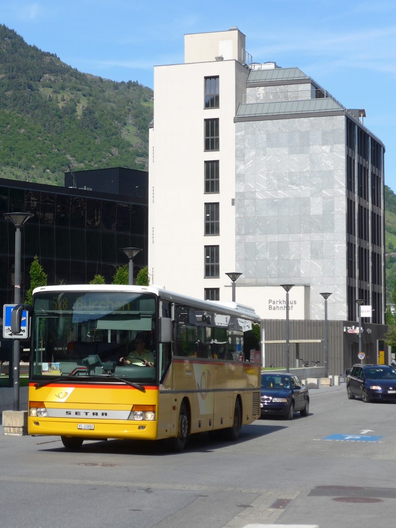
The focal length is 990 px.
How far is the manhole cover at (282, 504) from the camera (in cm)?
1247.7
